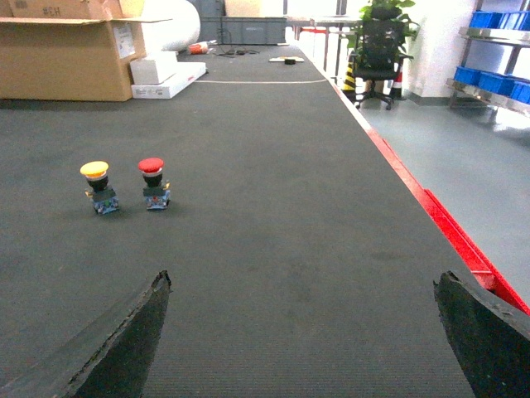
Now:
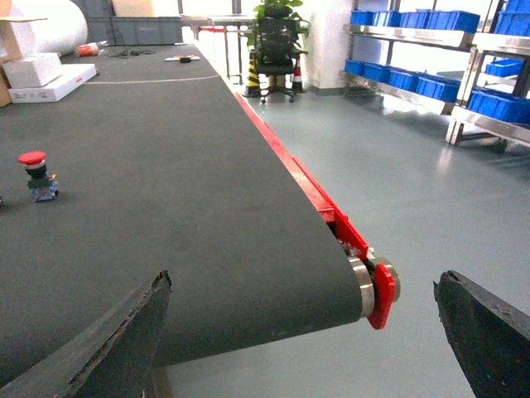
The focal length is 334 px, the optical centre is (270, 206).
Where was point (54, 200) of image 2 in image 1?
[164, 210]
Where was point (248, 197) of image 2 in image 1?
[376, 238]
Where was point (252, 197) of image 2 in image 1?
[382, 238]
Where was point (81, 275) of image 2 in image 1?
[191, 315]
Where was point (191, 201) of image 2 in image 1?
[309, 232]
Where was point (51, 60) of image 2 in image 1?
[170, 59]
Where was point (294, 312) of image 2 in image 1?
out of view
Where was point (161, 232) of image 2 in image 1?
[277, 271]
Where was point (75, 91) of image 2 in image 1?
[187, 89]
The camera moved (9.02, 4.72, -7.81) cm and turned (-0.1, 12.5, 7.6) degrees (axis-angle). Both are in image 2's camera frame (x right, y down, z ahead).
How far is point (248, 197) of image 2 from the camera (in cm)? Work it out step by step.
Same point in image 1: (376, 238)
Lens distortion: small
Corrected for the turn = (376, 238) rotated by (0.1, -12.5, -7.6) degrees = (303, 227)
Parallax in x = 303 - 248 = 55 px
Pixels from centre = 303 - 270 = 33 px
Depth = (focal length * move right - pixels from centre * move ahead) / parallax = (334 * 9.02 - 33 * (-7.81)) / 55 = (3012.68 - (-257.73)) / 55 = 3270.41 / 55 = 59.5 cm
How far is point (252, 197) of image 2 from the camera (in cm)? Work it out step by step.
Same point in image 1: (382, 238)
Lens distortion: small
Corrected for the turn = (382, 238) rotated by (0.1, -12.5, -7.6) degrees = (309, 226)
Parallax in x = 309 - 252 = 57 px
Pixels from centre = 309 - 270 = 39 px
Depth = (focal length * move right - pixels from centre * move ahead) / parallax = (334 * 9.02 - 39 * (-7.81)) / 57 = (3012.68 - (-304.59)) / 57 = 3317.27 / 57 = 58.2 cm
